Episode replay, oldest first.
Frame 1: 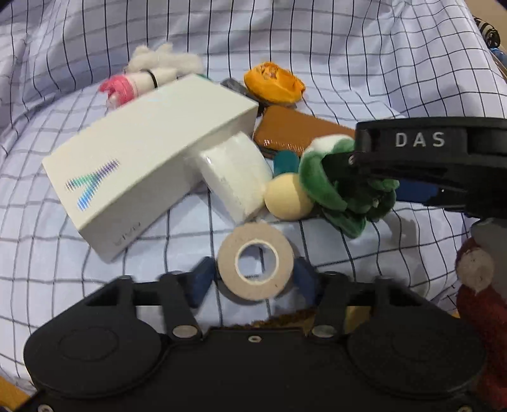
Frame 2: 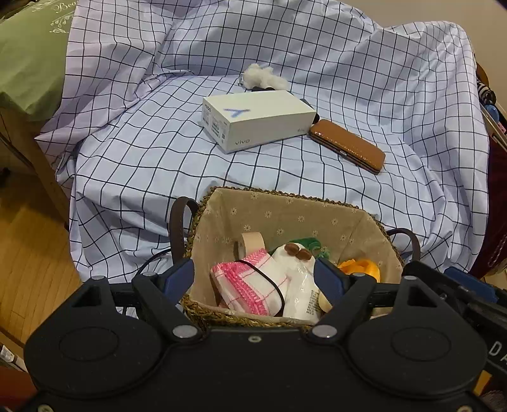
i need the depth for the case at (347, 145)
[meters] The case at (347, 145) sits about 0.383 meters away.
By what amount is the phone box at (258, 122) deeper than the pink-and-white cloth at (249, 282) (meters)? Around 0.113 meters deeper.
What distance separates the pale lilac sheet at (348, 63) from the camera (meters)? That's 0.459 meters.
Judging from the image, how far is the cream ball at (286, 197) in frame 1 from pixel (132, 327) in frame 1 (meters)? Looks like 0.131 meters.
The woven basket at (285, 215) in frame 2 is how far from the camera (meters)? The depth is 0.304 meters.
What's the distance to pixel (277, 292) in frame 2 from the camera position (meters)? It's 0.216 meters away.
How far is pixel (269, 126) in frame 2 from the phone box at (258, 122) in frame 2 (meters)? 0.024 meters
